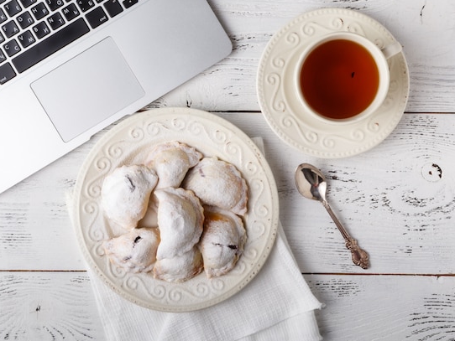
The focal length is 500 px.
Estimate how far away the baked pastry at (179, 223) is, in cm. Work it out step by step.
Edges: (171, 187), (171, 258)
Actual span ≈ 11.0 cm
Span in the image = 258 - 187 = 71 px
Distance from the camera = focal length * actual span / span in the image = 500 * 11.0 / 71 = 77.5 cm
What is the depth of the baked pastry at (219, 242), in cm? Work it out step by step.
Edges: (226, 210), (215, 277)
Actual span ≈ 10.9 cm
Span in the image = sqrt((226 - 215)^2 + (277 - 210)^2) = 68 px
Distance from the camera = focal length * actual span / span in the image = 500 * 10.9 / 68 = 80.1 cm
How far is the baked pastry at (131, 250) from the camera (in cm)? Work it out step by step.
Edges: (103, 246), (158, 246)
Actual span ≈ 8.8 cm
Span in the image = 158 - 103 = 55 px
Distance from the camera = focal length * actual span / span in the image = 500 * 8.8 / 55 = 80.0 cm
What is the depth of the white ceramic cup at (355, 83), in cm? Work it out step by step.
Edges: (297, 77), (389, 77)
Actual span ≈ 13.7 cm
Span in the image = 389 - 297 = 92 px
Distance from the camera = focal length * actual span / span in the image = 500 * 13.7 / 92 = 74.5 cm
